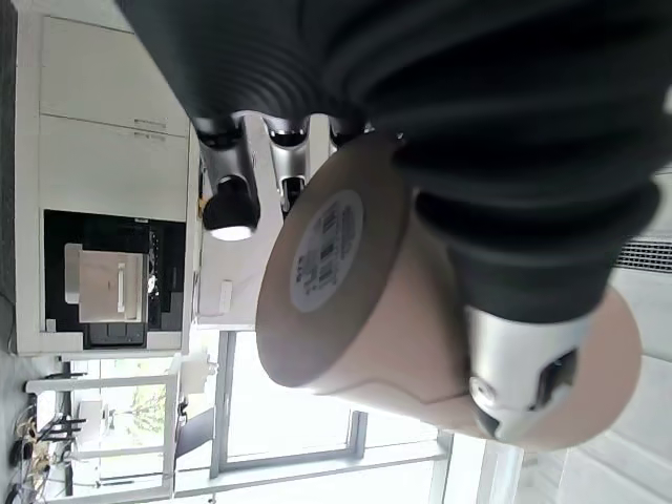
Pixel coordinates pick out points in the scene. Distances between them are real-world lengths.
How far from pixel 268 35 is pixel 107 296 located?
152.1cm

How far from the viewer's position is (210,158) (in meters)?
0.12

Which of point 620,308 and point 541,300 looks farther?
point 620,308

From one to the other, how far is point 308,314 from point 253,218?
0.141 feet

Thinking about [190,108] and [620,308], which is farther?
[620,308]

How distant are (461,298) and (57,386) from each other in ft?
7.06

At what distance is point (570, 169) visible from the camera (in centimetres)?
4.7

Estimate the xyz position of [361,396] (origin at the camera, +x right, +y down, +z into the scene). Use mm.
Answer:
(6, 37, 96)

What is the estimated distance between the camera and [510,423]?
3.64 inches

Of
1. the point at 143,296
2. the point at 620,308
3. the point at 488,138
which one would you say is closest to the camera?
the point at 488,138

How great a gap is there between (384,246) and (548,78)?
47 millimetres

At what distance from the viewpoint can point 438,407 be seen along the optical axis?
0.328 ft

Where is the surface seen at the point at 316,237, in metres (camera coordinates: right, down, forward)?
(-0.009, -0.012, 0.118)

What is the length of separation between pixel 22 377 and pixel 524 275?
2.19 meters

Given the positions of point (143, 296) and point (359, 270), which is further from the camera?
point (143, 296)

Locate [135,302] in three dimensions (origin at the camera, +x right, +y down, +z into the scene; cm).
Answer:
(-82.2, 12.8, 131.7)

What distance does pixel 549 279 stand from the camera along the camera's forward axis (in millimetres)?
60

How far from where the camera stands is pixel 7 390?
4.681ft

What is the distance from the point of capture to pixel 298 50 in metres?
0.06

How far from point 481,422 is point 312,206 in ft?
0.31

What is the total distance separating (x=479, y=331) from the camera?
0.08m

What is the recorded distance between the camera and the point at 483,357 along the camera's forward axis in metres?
0.08

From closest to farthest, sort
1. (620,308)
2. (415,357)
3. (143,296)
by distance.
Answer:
(415,357) → (620,308) → (143,296)
